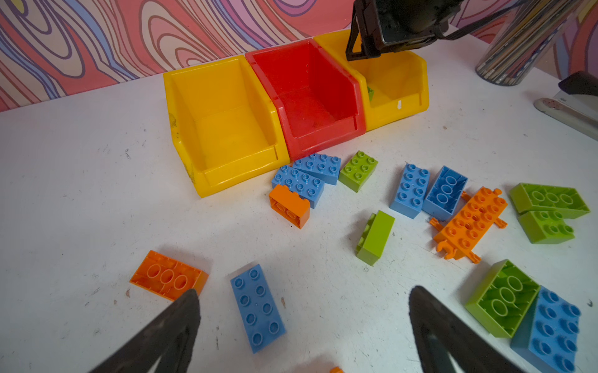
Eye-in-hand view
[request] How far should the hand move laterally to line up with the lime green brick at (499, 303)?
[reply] 18.8 cm right
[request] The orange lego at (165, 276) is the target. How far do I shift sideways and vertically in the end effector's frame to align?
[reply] 13.8 cm left / 8.9 cm down
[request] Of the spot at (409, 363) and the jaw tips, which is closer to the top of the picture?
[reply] the jaw tips
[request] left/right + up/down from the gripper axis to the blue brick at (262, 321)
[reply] 3.4 cm left / 10.4 cm down
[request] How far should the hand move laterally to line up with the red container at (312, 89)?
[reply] 2.4 cm right
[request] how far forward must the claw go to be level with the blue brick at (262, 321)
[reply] 5.4 cm
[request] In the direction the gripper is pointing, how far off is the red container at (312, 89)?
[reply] 37.0 cm
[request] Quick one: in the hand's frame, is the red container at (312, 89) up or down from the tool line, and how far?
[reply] 5.6 cm up
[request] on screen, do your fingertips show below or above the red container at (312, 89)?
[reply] below
